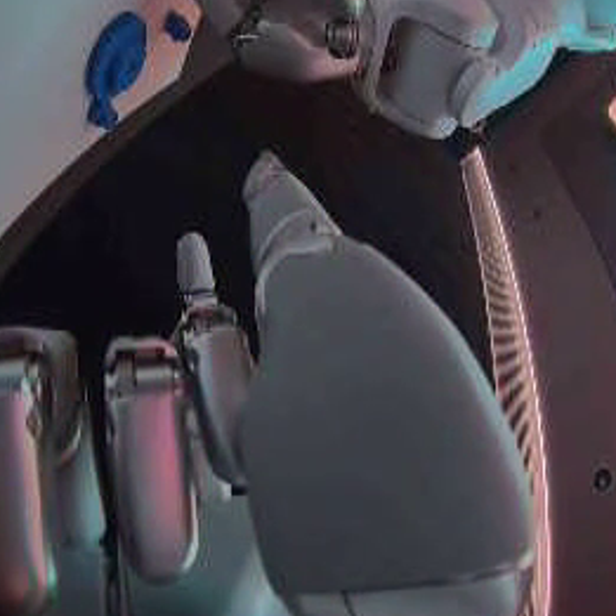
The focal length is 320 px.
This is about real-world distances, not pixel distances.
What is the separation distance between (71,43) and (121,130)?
0.18 meters

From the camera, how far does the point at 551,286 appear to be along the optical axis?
148.5 cm

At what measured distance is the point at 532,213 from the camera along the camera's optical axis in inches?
69.30

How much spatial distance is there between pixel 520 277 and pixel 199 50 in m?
1.93

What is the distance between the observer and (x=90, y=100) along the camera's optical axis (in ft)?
0.66

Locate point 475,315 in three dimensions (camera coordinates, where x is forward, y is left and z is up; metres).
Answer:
(1.706, -0.965, -0.032)

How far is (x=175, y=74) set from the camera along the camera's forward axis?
335mm

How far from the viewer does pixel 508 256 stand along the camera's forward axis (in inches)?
70.83

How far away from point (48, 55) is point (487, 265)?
2222mm

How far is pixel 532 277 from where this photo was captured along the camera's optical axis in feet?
5.28

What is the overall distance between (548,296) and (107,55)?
6.450 feet

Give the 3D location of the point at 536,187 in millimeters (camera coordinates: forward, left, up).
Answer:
(1791, -1548, 638)

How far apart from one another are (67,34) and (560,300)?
1972 mm

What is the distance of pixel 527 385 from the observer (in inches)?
55.06

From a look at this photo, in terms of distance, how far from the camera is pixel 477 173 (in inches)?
89.11

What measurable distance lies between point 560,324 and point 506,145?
137.9cm

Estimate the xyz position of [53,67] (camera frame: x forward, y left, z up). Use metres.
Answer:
(0.137, 0.157, 0.123)

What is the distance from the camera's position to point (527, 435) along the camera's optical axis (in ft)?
4.25
